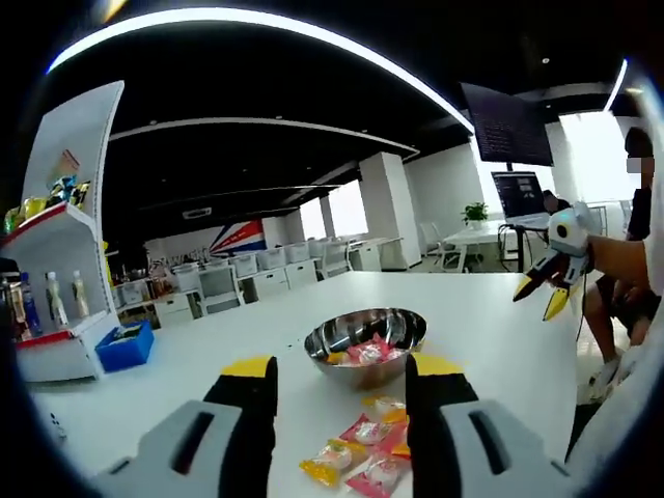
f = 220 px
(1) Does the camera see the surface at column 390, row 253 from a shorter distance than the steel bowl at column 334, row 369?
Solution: no
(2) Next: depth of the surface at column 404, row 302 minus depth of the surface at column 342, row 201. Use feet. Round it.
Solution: -17 ft
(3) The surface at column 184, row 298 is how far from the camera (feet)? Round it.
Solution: 6 ft
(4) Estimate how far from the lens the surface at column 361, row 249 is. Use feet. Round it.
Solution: 10 ft
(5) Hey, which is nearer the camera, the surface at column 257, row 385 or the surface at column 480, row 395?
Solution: the surface at column 257, row 385
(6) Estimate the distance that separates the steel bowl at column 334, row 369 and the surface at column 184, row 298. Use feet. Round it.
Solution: 7 ft
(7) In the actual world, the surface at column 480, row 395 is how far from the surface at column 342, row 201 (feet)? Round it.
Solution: 19 ft
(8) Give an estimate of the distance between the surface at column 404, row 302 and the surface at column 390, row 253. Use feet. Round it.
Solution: 11 ft
